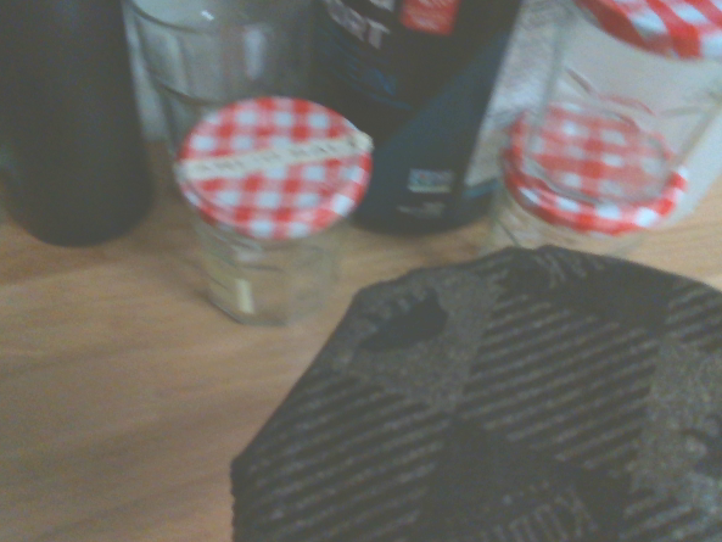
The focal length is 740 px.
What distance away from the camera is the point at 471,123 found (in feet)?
1.198

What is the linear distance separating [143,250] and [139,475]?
132mm

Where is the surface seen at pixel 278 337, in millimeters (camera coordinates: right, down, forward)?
(-44, 35, 389)

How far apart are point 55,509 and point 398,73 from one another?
24.7cm

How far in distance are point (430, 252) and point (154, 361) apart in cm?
16.6

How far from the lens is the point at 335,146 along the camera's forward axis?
0.336 meters

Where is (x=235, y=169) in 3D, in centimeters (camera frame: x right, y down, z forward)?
(-5.5, -4.4, 32.2)

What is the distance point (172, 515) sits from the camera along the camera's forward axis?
330 mm

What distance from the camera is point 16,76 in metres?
0.326

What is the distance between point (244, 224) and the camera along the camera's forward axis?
0.308 meters

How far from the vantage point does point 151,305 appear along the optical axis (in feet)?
1.298

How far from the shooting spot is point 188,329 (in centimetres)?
38.8

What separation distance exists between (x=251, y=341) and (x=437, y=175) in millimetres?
132

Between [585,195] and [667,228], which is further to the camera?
[667,228]

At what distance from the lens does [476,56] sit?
1.083 feet

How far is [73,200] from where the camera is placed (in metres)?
0.390

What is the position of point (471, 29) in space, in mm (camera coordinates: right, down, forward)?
(48, -104, 317)

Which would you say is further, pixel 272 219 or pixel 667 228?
pixel 667 228

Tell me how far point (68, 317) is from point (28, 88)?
119 mm

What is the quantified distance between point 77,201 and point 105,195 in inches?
0.57
